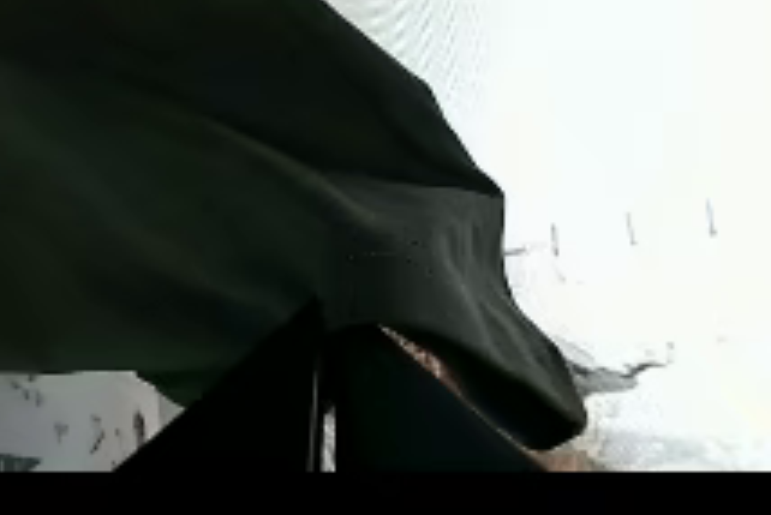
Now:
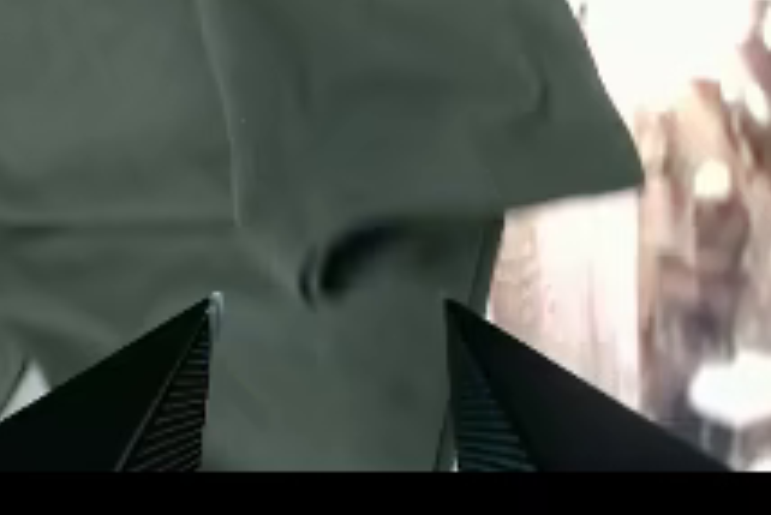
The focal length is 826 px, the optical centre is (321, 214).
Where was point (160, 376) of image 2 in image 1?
on the gripper
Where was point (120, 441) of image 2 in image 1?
on the gripper
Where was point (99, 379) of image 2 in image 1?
on the gripper
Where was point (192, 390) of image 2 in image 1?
on the gripper
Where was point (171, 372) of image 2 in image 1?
on the gripper
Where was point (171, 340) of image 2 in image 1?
on the gripper
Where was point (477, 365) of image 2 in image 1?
on the gripper
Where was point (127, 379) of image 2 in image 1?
on the gripper
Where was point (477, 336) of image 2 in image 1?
on the gripper
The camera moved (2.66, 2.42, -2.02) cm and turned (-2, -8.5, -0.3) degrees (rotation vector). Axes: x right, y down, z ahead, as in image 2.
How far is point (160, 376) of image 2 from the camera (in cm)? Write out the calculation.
Same point in image 1: it moves with the camera, so can't triangulate
Depth by eye ≈ 15.5 cm
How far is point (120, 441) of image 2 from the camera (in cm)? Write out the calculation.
Same point in image 1: it moves with the camera, so can't triangulate
Depth by eye ≈ 13.4 cm
